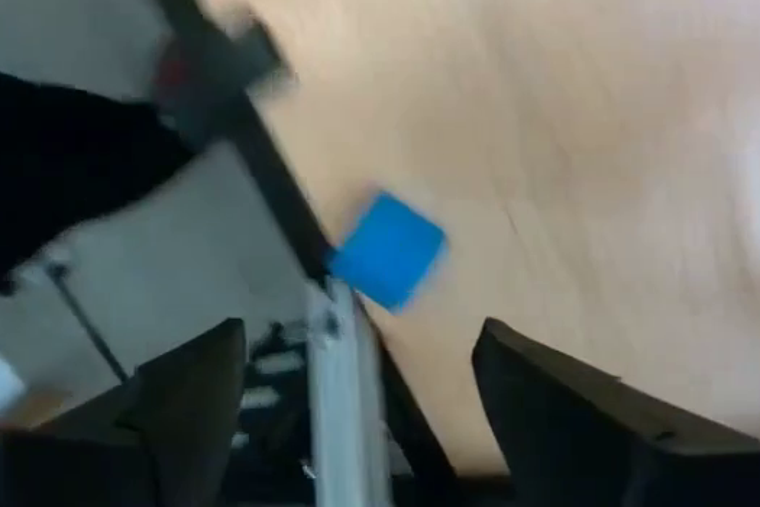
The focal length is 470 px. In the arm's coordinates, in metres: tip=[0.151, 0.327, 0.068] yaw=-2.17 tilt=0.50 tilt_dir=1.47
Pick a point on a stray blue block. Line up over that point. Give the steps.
Stray blue block: pixel (387, 249)
Spot straight below the gripper: (440, 203)
Error right in the picture ≈ -0.014 m
Error up in the picture ≈ -0.015 m
Picture right, in the arm's axes = (cos(yaw), sin(yaw)) = (cos(-2.17), sin(-2.17)) = (-0.564, -0.826)
Picture up, in the arm's axes = (-sin(yaw), cos(yaw)) = (0.826, -0.564)
Move = error right × picture right + error up × picture up = -0.014 × (-0.564, -0.826) + (-0.015) × (0.826, -0.564) = (-0.004, 0.020) m
New position = tip + move = (0.151, 0.327) + (-0.004, 0.020) = (0.147, 0.347) m
Length of the move = √((-0.004)² + 0.020²) = 0.02040 m
Lined up already (within 0.02 m)? 0.02040 ≥ 0.02, so no
